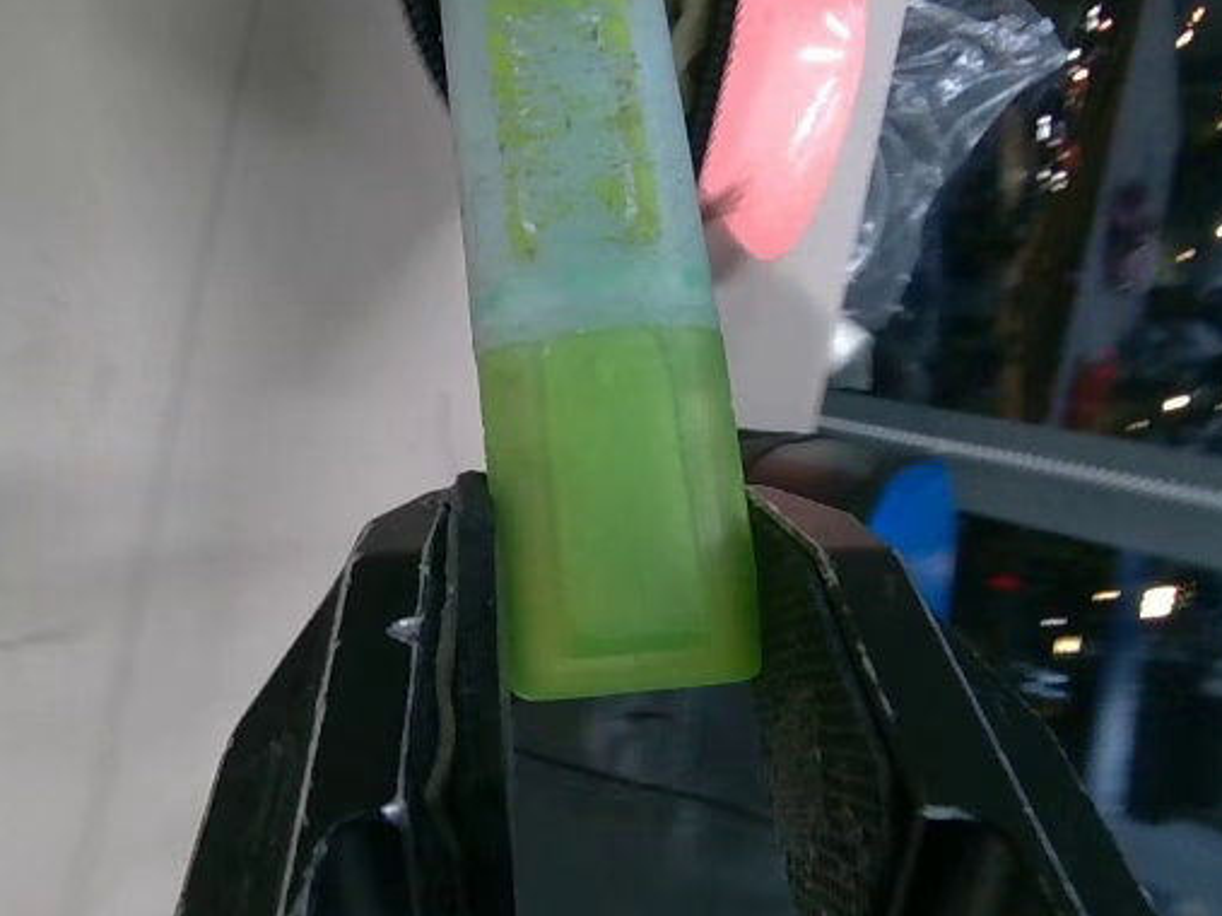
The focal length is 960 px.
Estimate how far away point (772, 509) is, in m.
0.087
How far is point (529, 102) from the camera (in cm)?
9.6
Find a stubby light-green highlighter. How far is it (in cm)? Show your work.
Location: (601, 362)
Edges: (469, 271), (702, 248)
Span in pixels = sqrt((702 - 469)^2 + (271 - 248)^2) = 234 px
Actual span ≈ 2.3 cm
Depth = focal length * actual span / span in pixels = 960 * 2.3 / 234 = 9.4 cm
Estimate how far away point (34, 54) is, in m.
0.186
